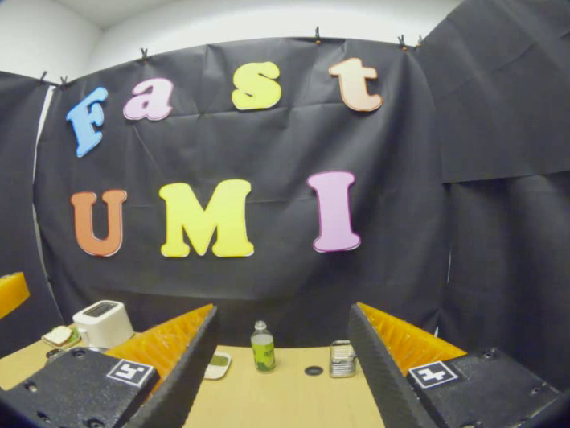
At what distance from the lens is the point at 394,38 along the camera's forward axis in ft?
2.92

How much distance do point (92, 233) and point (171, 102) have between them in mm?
694

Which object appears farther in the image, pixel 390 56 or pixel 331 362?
pixel 390 56

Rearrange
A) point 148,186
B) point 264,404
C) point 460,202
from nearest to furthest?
point 264,404
point 460,202
point 148,186

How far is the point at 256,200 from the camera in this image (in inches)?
35.25

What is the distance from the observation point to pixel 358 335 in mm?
122

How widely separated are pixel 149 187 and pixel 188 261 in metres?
0.35

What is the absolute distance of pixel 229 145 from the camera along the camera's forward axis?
906 millimetres

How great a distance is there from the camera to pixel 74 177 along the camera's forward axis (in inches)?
32.50

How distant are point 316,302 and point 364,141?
2.230 ft

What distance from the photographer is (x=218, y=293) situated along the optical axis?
2.852 ft

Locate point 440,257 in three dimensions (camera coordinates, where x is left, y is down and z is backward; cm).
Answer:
(-59.6, 18.9, -84.1)

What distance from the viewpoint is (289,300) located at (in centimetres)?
87.4

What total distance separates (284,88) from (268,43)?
298 millimetres

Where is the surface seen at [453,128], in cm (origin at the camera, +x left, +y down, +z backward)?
(-61.8, -35.1, -74.1)

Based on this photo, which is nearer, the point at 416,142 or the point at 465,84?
the point at 465,84

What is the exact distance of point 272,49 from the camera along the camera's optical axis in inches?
35.47

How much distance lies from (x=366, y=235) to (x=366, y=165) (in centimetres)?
28.1

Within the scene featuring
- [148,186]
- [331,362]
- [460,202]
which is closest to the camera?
[331,362]

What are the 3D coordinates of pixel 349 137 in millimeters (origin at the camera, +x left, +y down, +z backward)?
(-236, -315, -881)

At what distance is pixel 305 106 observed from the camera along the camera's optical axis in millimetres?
892

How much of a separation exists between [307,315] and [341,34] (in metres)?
1.39
